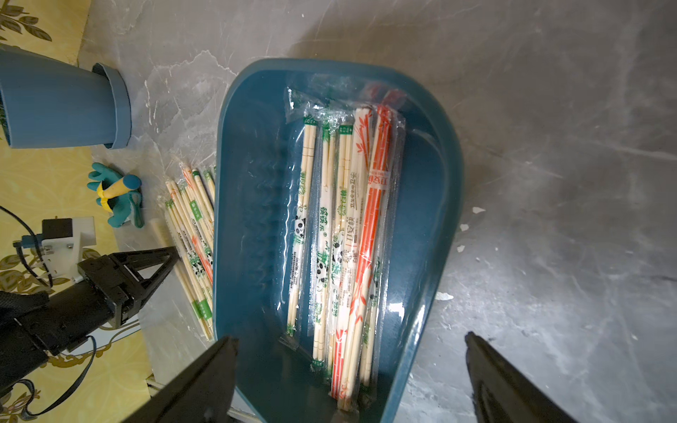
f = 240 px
Q: lateral offset of the dark teal plastic tray seen at (280, 388) from the end effector's fingertips. (Unit: metres) About 0.053 m left, I think.
How far does the hand need to go straight ahead to be even with the dark teal plastic tray seen at (280, 388)? (Unit: metres) 0.056 m.
